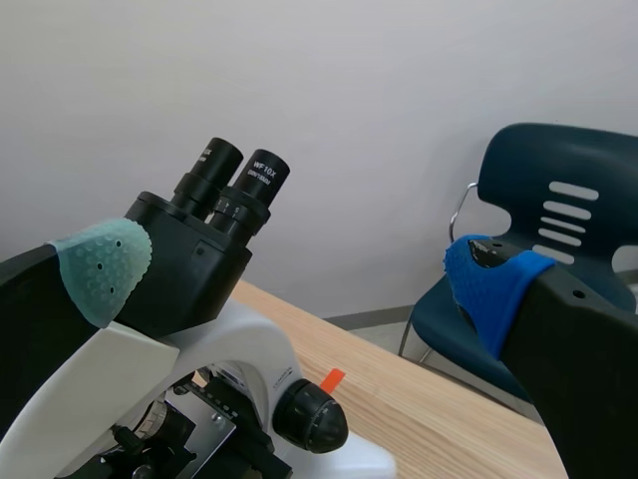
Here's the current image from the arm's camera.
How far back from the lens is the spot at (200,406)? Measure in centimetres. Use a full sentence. Looking through the camera, the spot at (200,406) is about 31.8 centimetres away.
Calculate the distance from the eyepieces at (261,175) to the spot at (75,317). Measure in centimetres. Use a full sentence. Measured point to point, the eyepieces at (261,175) and the spot at (75,317) are 17.2 centimetres apart.
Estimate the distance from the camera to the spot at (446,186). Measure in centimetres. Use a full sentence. The spot at (446,186) has a depth from the camera of 120.5 centimetres.
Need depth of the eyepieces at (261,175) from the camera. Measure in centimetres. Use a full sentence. In this image, the depth of the eyepieces at (261,175) is roughly 25.1 centimetres.
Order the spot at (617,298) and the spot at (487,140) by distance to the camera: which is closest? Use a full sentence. When the spot at (617,298) and the spot at (487,140) are compared by distance to the camera, the closer is the spot at (617,298).
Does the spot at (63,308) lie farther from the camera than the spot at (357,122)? no
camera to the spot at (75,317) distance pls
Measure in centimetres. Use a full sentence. Relative to the camera, the spot at (75,317) sits at a depth of 9.0 centimetres.
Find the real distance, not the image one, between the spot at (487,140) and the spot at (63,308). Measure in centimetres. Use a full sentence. A straight line from the spot at (487,140) to the spot at (63,308) would be 120.4 centimetres long.
